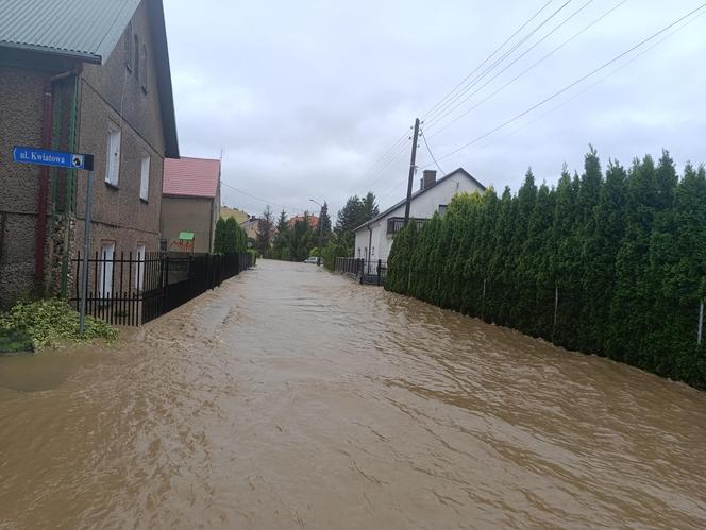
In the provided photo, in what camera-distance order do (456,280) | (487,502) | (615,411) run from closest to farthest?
(487,502)
(615,411)
(456,280)

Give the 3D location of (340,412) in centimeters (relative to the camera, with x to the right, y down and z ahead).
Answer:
(-13, 151, 510)

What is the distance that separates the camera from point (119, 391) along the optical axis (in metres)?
5.38

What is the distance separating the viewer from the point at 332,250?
4950 cm

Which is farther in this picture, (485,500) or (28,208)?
(28,208)

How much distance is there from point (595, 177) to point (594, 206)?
2.31 feet

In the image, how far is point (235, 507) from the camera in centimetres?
318

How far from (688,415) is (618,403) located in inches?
27.9

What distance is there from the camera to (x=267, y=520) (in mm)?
3055

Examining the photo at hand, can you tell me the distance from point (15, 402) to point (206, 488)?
2.74 meters

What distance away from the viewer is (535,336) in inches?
417

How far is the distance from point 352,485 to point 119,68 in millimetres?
10556

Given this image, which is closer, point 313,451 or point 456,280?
point 313,451

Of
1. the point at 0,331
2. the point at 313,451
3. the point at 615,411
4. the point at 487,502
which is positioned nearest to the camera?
the point at 487,502

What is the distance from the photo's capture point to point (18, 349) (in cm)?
669

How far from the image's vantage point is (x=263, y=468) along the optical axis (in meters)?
3.71

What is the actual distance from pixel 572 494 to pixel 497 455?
74cm

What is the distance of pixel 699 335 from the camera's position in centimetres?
674

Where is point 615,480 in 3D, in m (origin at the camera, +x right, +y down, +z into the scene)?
(2.06, 1.70, 3.91)

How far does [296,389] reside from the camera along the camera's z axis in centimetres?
581

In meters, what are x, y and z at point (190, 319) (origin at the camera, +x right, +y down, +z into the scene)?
(-3.51, 1.17, 10.79)

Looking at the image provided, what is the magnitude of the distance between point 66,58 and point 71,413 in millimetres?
6129

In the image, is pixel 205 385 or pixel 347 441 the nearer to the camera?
pixel 347 441
